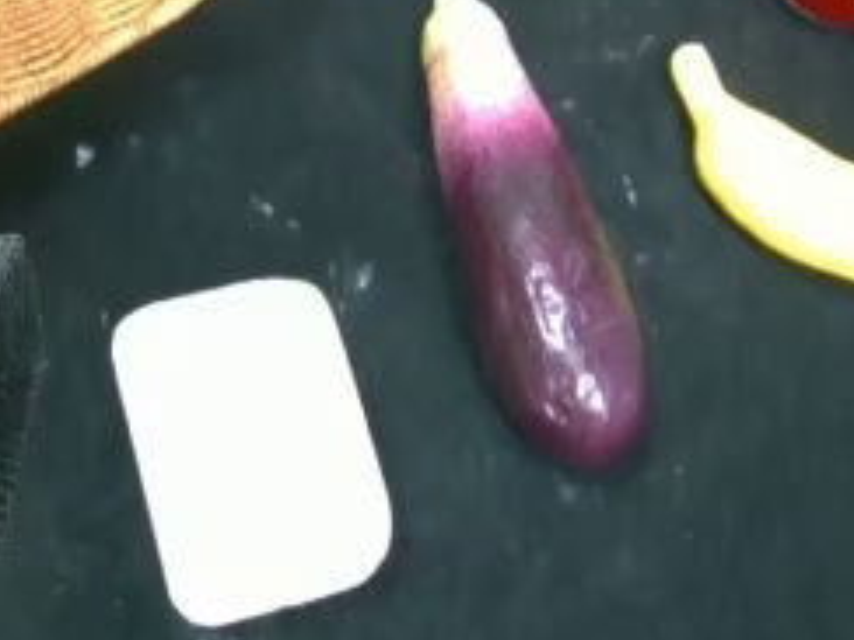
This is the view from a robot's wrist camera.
[request] For a robot that picked up the white soap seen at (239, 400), which way would it carry it to reach the banana, left or right in the frame?
[reply] Right
[request] Is the gripper opening of 10 cm too narrow to fit around the white soap?
[reply] No
[request] The direction from the banana to the white soap in the image: down or up?
[reply] Down
